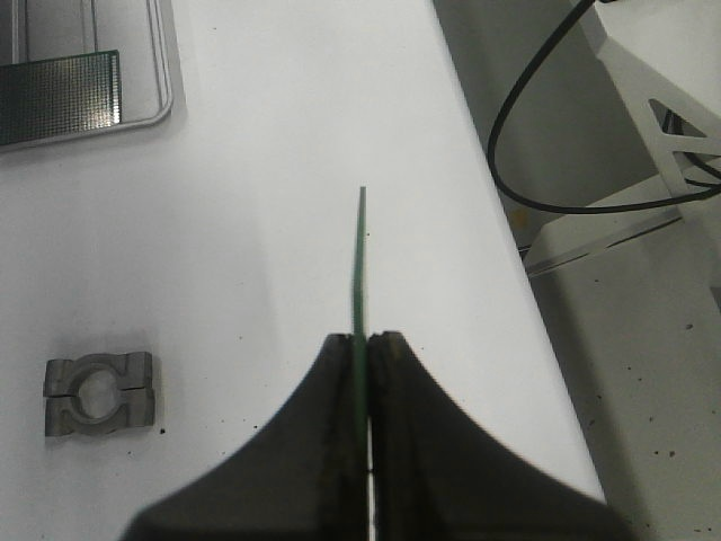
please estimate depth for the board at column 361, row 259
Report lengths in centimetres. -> Around 31.0 centimetres.
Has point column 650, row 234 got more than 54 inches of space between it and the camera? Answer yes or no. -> no
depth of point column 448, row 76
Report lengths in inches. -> Maybe 14.0 inches.
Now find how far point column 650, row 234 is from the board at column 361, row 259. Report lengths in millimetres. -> Estimated: 415 millimetres.
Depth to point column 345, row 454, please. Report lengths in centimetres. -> It's roughly 7.5 centimetres from the lens.
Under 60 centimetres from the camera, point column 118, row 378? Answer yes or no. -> yes
